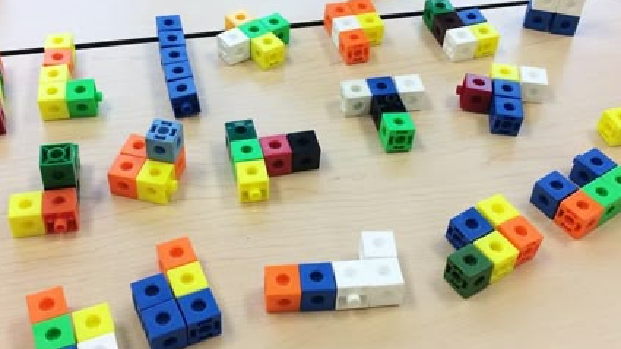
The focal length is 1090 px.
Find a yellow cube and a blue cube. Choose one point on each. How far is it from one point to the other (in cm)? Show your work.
Yellow cube: pixel (25, 215), depth ≈ 62.9 cm
Blue cube: pixel (164, 327), depth ≈ 57.5 cm
Gap across the image ≈ 10.1 cm
Depth gap = 62.9 − 57.5 = 5.4 cm
Straight-line distance = √(gap across the image² + depth gap²) = √(10.1² + 5.4²) = 11.5 cm
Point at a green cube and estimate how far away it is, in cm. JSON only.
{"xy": [468, 270], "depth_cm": 60.3}
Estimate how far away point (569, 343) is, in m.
0.591
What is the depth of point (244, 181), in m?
0.653
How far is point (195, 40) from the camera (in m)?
0.794
